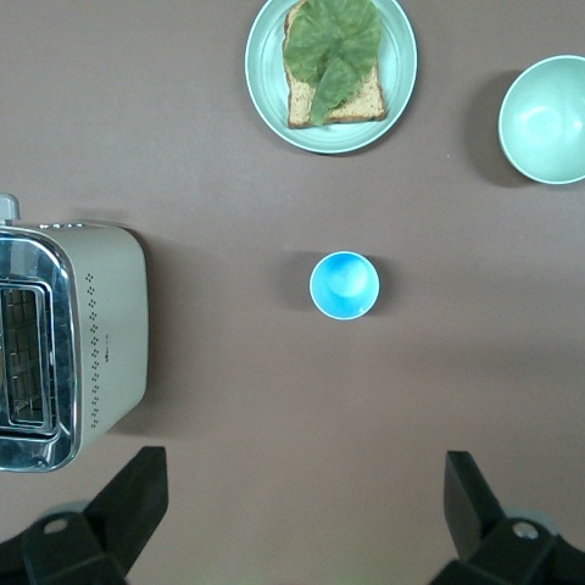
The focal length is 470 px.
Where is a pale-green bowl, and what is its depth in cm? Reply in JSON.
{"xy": [561, 121], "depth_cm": 55.0}
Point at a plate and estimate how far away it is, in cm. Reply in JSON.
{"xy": [334, 139], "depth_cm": 57.2}
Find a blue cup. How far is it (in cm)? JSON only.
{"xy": [345, 279], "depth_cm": 60.1}
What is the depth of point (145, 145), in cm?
59.4
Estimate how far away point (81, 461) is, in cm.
67.5
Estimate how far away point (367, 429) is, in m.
0.644
